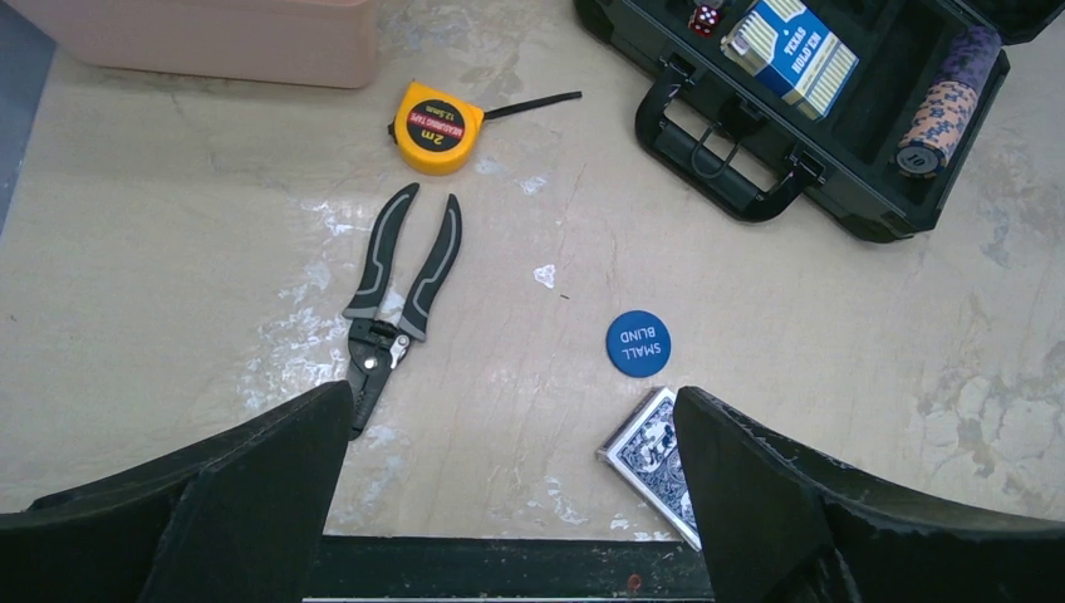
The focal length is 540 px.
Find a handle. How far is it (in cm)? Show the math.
Pixel: (412, 325)
Endpoints: (410, 335), (458, 205)
Size in pixels = sqrt((458 - 410)^2 + (335 - 205)^2) = 139 px
True size ≈ 9.7 cm
Distance from the camera = focal length * true size / size in pixels = 540 * 9.7 / 139 = 37.7 cm
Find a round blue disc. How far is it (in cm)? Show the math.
Pixel: (637, 336)
Endpoints: (615, 320), (662, 367)
Size in pixels = sqrt((662 - 615)^2 + (367 - 320)^2) = 66 px
True size ≈ 4.8 cm
Distance from the camera = focal length * true size / size in pixels = 540 * 4.8 / 66 = 39.3 cm
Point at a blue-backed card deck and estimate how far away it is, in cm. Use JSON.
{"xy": [641, 452], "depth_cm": 36.4}
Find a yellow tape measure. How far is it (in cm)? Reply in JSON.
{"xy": [433, 131], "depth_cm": 37.6}
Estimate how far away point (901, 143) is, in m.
0.420
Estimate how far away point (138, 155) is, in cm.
35.4
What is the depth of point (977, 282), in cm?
47.4
